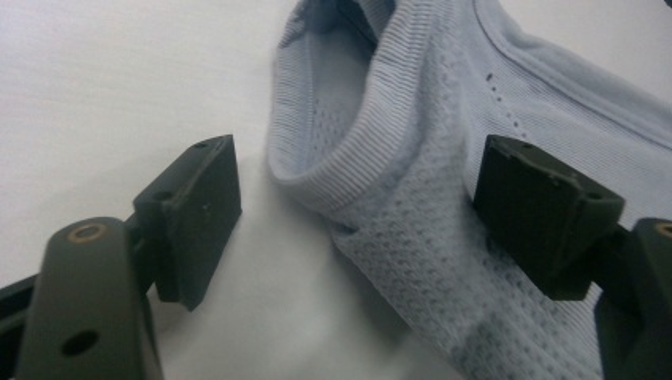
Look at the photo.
1. Going by depth from the camera, is pixel (354, 35) the nearer one relative to pixel (262, 260)?
No.
2. How far are pixel (650, 40) and pixel (61, 133) from each other?
~37.4 centimetres.
3. hey which is further back, pixel (650, 40) or pixel (481, 217)
Pixel (650, 40).
4. Pixel (198, 68) is how far from the camera?
~11.6 centimetres.
5. what depth is pixel (61, 133) at
~9.4 centimetres.
6. what depth is pixel (46, 312) at
~4.7 centimetres.
